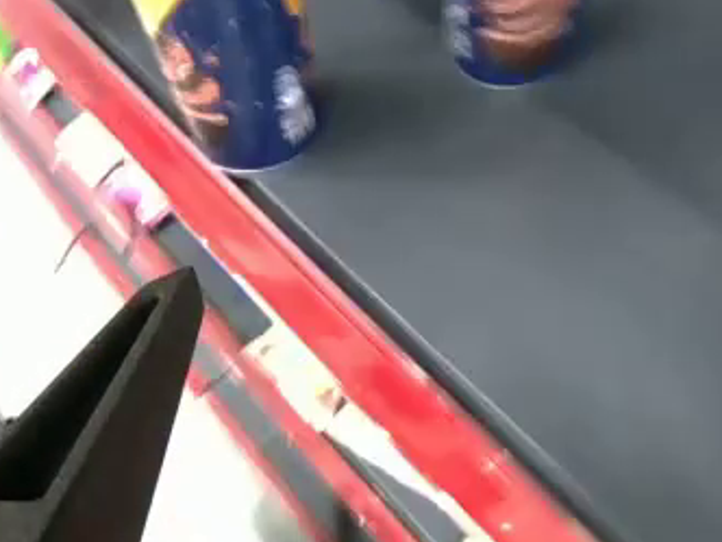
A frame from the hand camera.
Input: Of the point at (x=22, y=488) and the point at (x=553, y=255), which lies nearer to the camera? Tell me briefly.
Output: The point at (x=22, y=488), I think.
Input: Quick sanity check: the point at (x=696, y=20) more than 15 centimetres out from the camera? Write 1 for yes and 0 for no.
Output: 1
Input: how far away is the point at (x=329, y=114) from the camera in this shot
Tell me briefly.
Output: It's roughly 34.4 centimetres from the lens.
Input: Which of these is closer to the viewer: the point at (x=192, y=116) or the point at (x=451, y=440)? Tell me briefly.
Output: The point at (x=451, y=440) is the nearer one.
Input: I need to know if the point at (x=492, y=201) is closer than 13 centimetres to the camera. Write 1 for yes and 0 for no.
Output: 0
